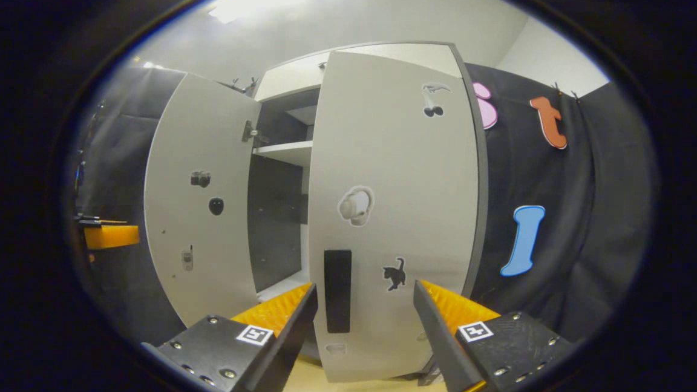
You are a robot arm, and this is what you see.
Q: Depth difference? the spot at (266, 178) vs. the spot at (287, 84). (in cm) A rough figure will do.
A: Around 11 cm
Q: Depth check: which is nearer the camera, the spot at (214, 285) or the spot at (500, 216)?
A: The spot at (214, 285)
Q: The spot at (223, 122) and the spot at (259, 243): which is further from the camera?
A: The spot at (259, 243)
